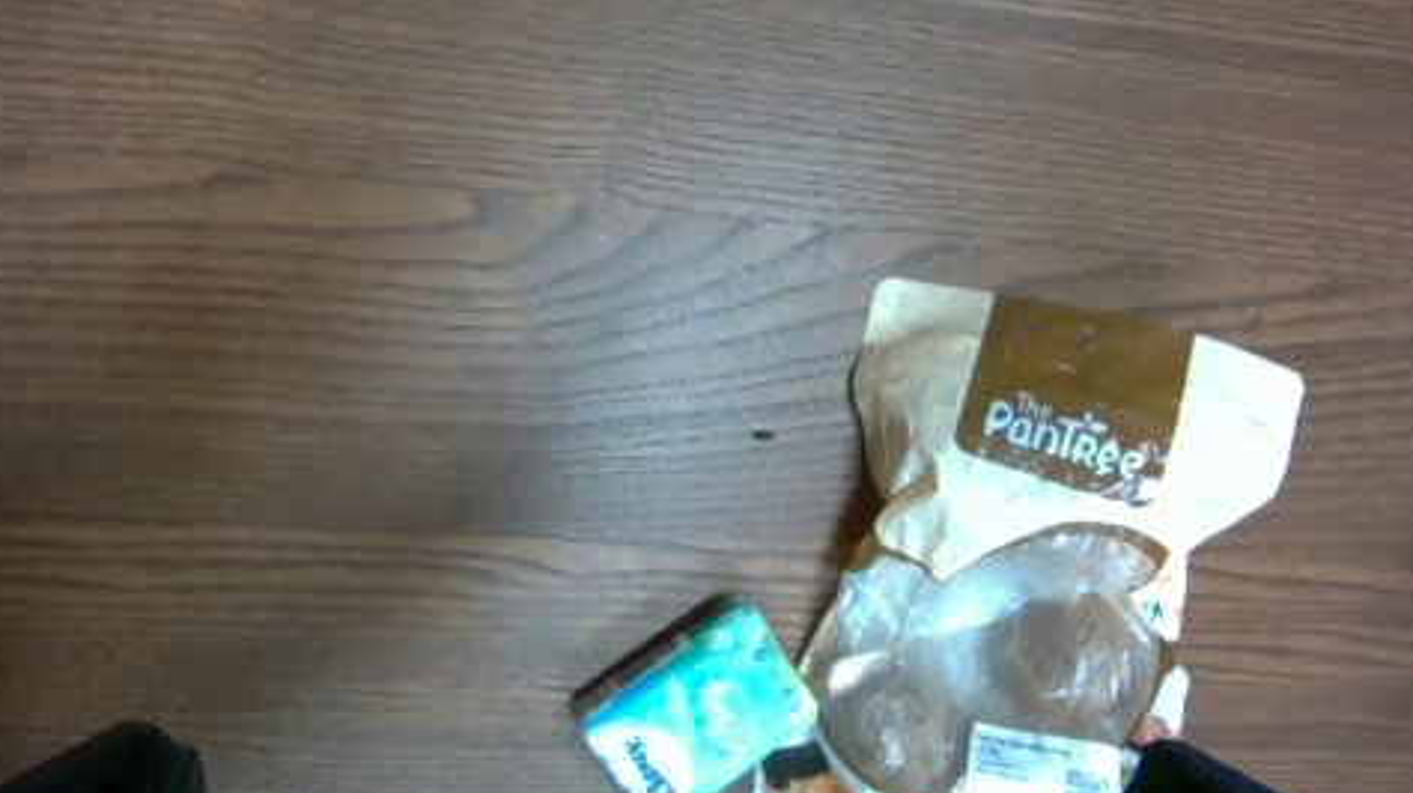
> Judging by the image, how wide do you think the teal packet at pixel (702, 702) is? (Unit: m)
Around 0.073 m, I'd say.
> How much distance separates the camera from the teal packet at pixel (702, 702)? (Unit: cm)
Its depth is about 34.2 cm.
